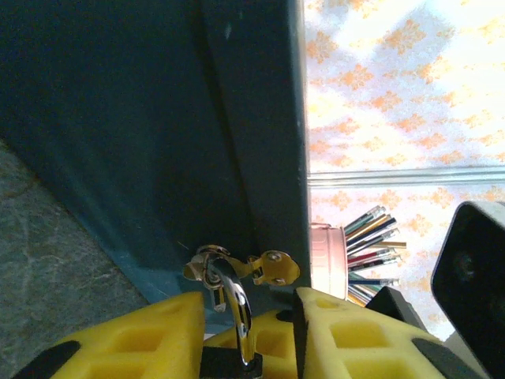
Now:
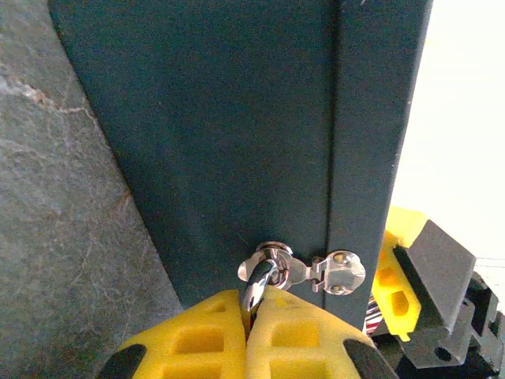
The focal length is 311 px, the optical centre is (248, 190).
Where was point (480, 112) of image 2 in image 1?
[475, 15]
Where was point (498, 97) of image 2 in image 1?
out of view
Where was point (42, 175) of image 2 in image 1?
out of view
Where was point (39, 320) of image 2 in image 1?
out of view
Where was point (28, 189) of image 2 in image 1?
out of view
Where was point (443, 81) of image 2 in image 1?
out of view
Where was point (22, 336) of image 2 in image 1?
out of view
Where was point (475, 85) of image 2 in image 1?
out of view
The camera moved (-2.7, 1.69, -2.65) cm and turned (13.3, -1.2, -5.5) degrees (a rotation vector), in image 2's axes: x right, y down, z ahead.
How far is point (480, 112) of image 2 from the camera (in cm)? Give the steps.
Same point in image 1: (475, 15)
Lens distortion: small
Without the rotation = (475, 15) rotated by (-13.3, 1.2, 5.5) degrees = (476, 119)
Shift in y = 119 - 112 = 7 px, too small to triangulate
Estimated depth ~ 48.3 cm
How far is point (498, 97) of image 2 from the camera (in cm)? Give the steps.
Same point in image 1: out of view, so can't triangulate
Estimated depth ~ 46.0 cm
